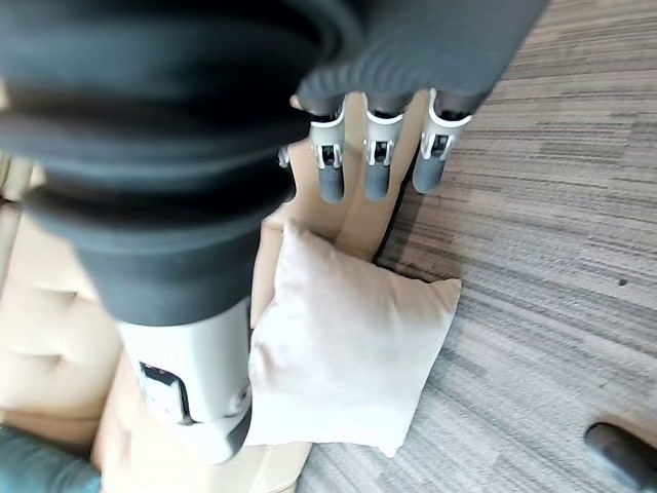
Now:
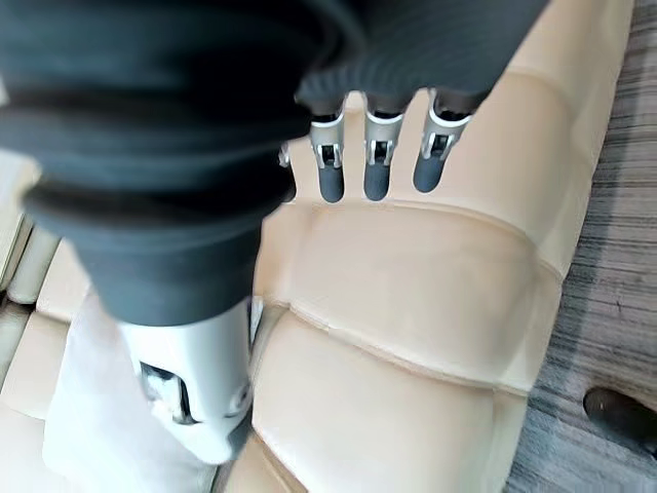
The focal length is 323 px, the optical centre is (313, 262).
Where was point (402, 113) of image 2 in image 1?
on the gripper
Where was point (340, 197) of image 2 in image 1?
on the gripper
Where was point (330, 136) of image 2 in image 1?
on the gripper
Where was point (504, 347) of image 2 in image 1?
[315, 214]
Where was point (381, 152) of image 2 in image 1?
on the gripper
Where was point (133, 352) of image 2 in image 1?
on the gripper
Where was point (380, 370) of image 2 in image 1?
hidden
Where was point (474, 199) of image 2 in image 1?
hidden
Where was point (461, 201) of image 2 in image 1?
hidden
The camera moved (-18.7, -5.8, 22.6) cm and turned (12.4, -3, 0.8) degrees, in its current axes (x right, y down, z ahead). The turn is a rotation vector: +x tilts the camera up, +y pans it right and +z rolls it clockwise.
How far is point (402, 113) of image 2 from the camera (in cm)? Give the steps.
Match in image 1: it moves with the camera, so can't triangulate
Estimated depth ~ 13.7 cm
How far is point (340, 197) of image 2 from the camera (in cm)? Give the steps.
Match in image 1: it moves with the camera, so can't triangulate
Estimated depth ~ 18.8 cm
